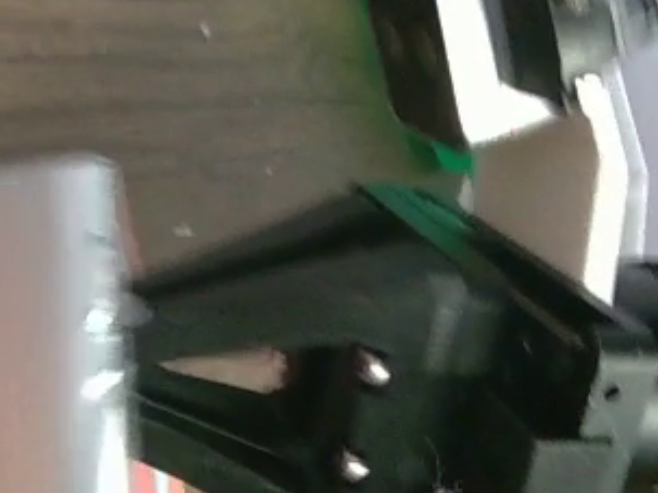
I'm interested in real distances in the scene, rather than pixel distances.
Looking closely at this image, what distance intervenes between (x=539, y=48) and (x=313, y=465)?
92 mm

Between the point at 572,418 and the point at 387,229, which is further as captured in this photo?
the point at 387,229

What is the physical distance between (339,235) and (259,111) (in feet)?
0.52

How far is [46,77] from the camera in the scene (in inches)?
9.36

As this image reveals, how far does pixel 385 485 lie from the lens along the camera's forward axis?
16.5cm

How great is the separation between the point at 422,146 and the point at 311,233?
294 millimetres

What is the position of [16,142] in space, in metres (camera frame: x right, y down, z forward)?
(-0.084, -0.028, 0.225)

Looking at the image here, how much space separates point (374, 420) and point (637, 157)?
0.49 meters

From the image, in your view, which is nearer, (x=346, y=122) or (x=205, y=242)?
(x=205, y=242)

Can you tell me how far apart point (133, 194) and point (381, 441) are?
13.4 centimetres

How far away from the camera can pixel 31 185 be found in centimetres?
15.3

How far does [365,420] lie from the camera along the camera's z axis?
16.2 centimetres

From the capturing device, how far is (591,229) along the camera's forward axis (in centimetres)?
16.5

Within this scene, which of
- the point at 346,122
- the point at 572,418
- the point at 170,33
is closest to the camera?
the point at 572,418

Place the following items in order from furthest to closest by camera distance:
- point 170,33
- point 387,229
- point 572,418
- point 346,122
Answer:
point 346,122
point 170,33
point 387,229
point 572,418

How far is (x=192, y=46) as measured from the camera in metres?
0.30

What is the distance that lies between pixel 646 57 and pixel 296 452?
61.6 cm

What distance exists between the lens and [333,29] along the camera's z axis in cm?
39.6

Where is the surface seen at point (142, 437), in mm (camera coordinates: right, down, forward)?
(-36, 37, 164)

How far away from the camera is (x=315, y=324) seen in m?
0.16

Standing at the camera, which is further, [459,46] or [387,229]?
[387,229]

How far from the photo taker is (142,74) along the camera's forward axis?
27.4 cm

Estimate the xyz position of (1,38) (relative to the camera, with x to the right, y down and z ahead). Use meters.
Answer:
(-0.088, -0.056, 0.226)
